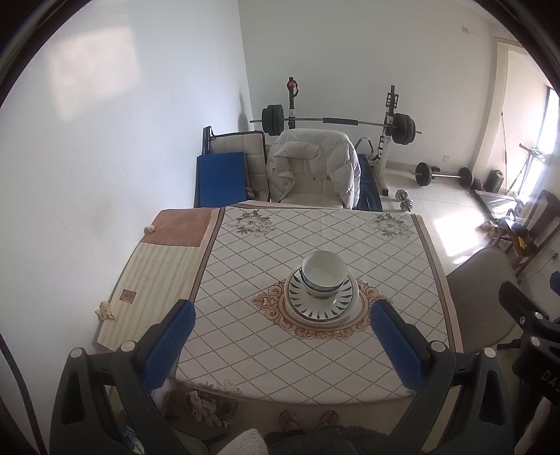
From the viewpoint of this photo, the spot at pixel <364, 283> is 24.3 in away.
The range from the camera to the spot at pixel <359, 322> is 21.1 in.
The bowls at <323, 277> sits 20.4 in from the camera.
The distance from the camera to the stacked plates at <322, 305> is 22.1 in.
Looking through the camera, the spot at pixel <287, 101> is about 77.0 in away.
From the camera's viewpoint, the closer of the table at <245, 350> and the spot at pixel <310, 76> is the table at <245, 350>.
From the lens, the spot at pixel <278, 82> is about 72.7 in away.
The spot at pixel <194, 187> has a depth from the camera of 49.1 in.
